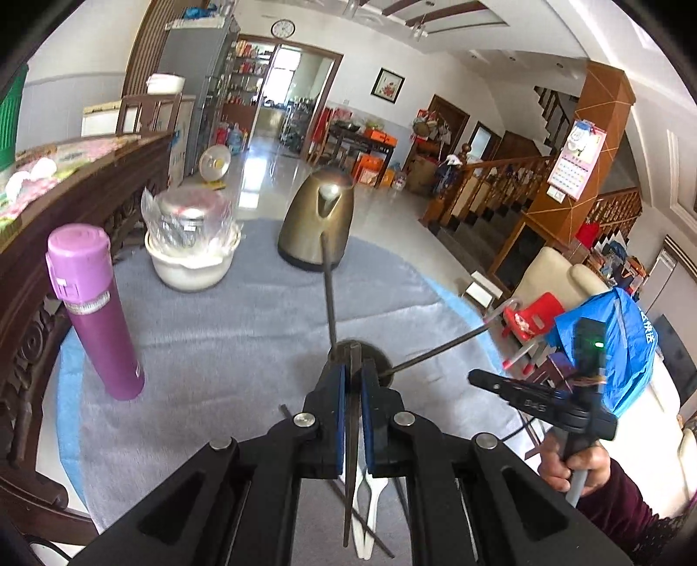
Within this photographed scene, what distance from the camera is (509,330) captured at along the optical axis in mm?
1711

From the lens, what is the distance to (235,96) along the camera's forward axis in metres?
2.965

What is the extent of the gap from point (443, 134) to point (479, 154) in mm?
1114

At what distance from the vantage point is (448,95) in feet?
11.874

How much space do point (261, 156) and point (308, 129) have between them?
96.1cm

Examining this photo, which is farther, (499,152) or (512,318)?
(499,152)

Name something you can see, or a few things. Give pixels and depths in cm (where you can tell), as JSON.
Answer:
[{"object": "plastic-wrapped lid", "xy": [191, 243], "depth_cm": 35.6}, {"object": "dark grey utensil holder", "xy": [379, 355]}, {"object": "purple flask", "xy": [93, 314]}, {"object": "flat dark metal utensil", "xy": [351, 456]}, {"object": "dark wooden rail", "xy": [65, 200]}, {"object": "round grey-clothed table", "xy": [217, 348], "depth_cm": 36.1}]

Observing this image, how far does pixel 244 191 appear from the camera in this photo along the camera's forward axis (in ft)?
7.575

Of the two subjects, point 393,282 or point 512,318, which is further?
point 512,318

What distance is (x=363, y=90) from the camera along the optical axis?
11.218 ft

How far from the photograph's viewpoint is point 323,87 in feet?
10.756

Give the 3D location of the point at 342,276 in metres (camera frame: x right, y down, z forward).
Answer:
(-0.011, -0.050, 0.613)

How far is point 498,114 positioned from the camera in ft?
12.935

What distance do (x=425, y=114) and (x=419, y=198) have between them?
1662 millimetres

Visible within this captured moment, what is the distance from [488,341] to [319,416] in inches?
24.90

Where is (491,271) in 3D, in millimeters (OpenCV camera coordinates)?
(1315, -253, 2186)

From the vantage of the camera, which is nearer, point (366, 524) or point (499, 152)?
point (366, 524)

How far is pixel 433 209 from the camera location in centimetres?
311.9
